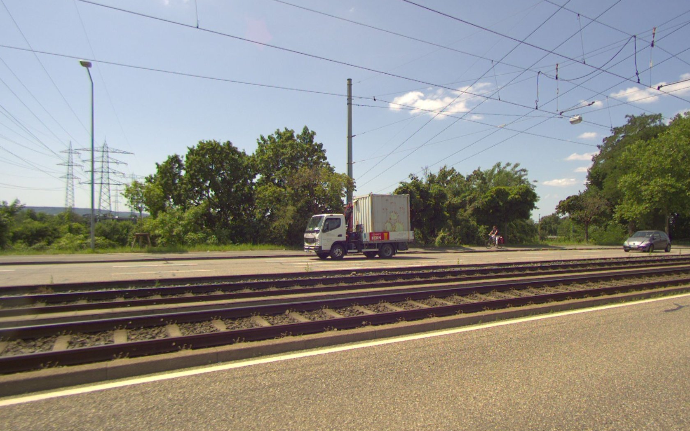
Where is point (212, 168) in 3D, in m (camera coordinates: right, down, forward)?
(-9.99, -3.42, 30.83)

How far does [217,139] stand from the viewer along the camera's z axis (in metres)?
27.3

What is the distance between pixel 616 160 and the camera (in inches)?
2082

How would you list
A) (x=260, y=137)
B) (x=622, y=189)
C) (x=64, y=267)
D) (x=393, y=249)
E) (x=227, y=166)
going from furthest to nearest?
(x=622, y=189) > (x=260, y=137) > (x=227, y=166) > (x=393, y=249) > (x=64, y=267)

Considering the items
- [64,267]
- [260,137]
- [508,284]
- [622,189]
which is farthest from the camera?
[622,189]

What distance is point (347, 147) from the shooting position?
28472 mm

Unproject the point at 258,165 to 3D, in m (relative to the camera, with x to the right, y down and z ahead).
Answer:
(-6.05, -3.36, 28.51)

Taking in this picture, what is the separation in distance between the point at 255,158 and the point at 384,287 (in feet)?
70.4

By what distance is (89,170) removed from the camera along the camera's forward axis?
2088 cm

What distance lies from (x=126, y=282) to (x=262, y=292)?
11.5 ft

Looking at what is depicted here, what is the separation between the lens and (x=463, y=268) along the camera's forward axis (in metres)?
13.8

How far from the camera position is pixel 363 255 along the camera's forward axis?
20.1m

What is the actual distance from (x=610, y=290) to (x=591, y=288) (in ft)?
2.02

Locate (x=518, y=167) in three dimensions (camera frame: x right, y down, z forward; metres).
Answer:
(23.59, -6.30, 54.85)

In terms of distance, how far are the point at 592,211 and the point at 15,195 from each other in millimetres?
45900

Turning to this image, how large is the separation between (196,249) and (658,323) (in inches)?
801

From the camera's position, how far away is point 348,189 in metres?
28.4

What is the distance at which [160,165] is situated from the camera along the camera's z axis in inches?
1090

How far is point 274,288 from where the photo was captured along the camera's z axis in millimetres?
8826

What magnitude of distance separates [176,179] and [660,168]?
4703 cm

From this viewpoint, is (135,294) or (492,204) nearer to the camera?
(135,294)

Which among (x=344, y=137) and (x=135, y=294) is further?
(x=344, y=137)

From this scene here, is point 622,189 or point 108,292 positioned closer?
point 108,292
